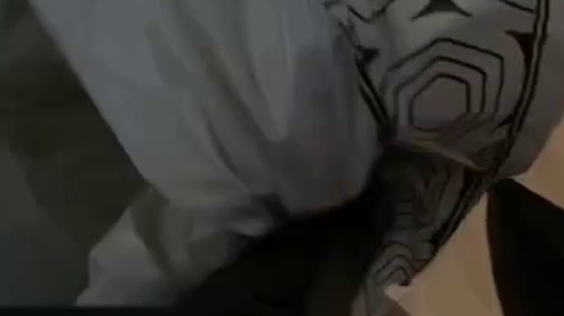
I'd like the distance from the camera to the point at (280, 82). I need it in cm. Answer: 7.7 cm.
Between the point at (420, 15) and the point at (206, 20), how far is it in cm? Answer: 3.1 cm.
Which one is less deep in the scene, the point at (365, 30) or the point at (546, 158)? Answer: The point at (365, 30).
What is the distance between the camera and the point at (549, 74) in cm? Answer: 7.4 cm.
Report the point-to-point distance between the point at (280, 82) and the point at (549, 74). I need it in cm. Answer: 4.0 cm.
